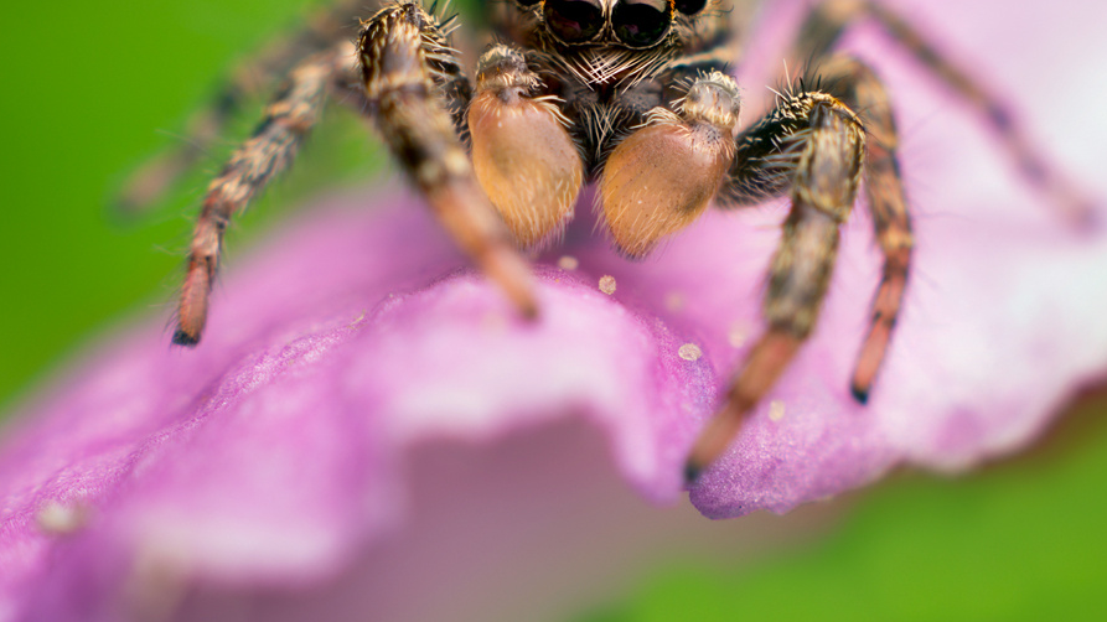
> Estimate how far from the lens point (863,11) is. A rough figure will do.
~0.03 m
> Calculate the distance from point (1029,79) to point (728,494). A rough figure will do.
~0.01 m
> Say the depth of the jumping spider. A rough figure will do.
~0.02 m
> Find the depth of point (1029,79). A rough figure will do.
~0.03 m
